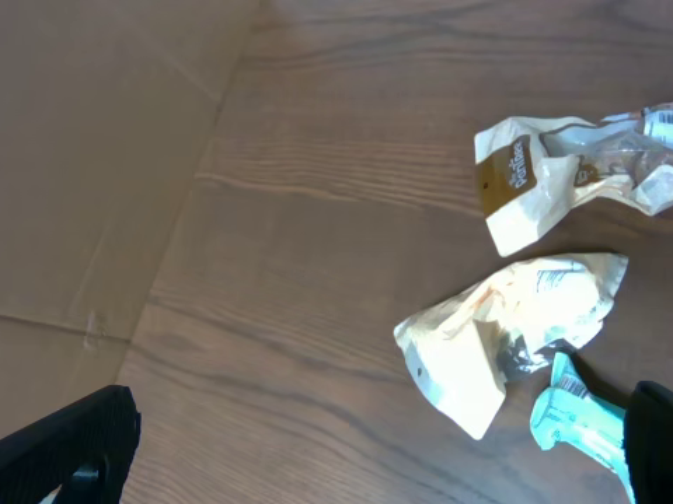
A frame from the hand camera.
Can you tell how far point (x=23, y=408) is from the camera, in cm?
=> 55.1cm
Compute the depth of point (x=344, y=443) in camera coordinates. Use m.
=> 0.464m
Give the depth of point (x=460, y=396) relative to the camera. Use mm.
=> 358mm
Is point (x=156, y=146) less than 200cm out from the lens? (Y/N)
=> Y
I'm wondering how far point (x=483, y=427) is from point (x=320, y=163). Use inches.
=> 14.8in
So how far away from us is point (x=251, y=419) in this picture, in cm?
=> 52.4cm
